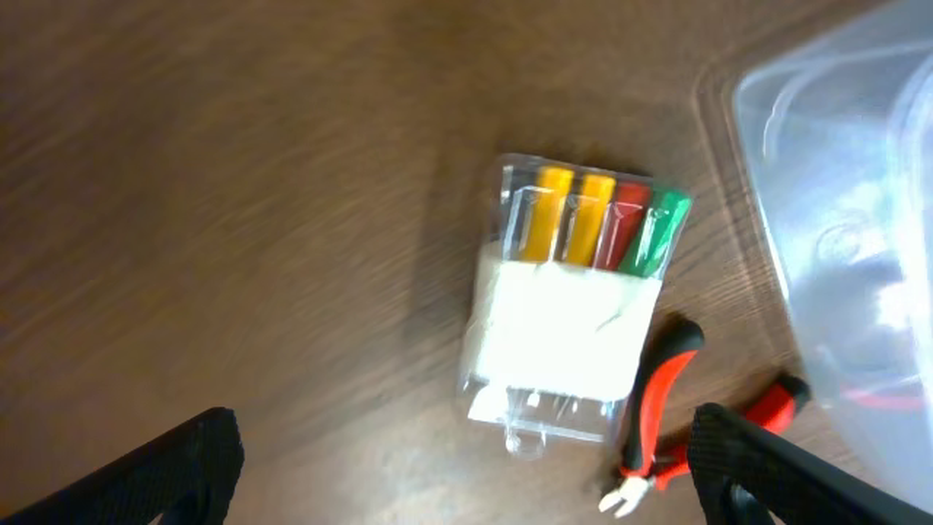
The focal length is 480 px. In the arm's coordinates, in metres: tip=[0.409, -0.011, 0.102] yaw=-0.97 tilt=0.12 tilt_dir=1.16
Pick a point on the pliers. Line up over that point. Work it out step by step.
Pliers: at (773, 413)
Where the gripper would land: (481, 276)
Offset right in the image ~ 0.131 m
Offset up in the image ~ -0.068 m
Image right, in the arm's axes = (cos(yaw), sin(yaw)) = (cos(-0.97), sin(-0.97)) = (0.565, -0.825)
Image up, in the arm's axes = (-sin(yaw), cos(yaw)) = (0.825, 0.565)
Move = offset right * image right + offset up * image up = 0.131 * (0.565, -0.825) + (-0.068) * (0.825, 0.565) = (0.018, -0.146) m
Goal = tip + move = (0.409, -0.011) + (0.018, -0.146) = (0.427, -0.157) m
Length of the move = sqrt(0.018**2 + (-0.146)**2) = 0.147 m
Lined up before the move (within 0.02 m)? 0.147 >= 0.02, so no
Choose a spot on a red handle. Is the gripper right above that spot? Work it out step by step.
Red handle: at (678, 344)
Where the gripper would land: (481, 276)
Offset right in the image ~ 0.084 m
Offset up in the image ~ -0.036 m
Image right, in the arm's axes = (cos(yaw), sin(yaw)) = (cos(-0.97), sin(-0.97)) = (0.565, -0.825)
Image up, in the arm's axes = (-sin(yaw), cos(yaw)) = (0.825, 0.565)
Move = offset right * image right + offset up * image up = 0.084 * (0.565, -0.825) + (-0.036) * (0.825, 0.565) = (0.018, -0.090) m
Goal = tip + move = (0.409, -0.011) + (0.018, -0.090) = (0.427, -0.101) m
Length of the move = sqrt(0.018**2 + (-0.090)**2) = 0.092 m
Lined up (within 0.02 m)? 0.092 >= 0.02, so no
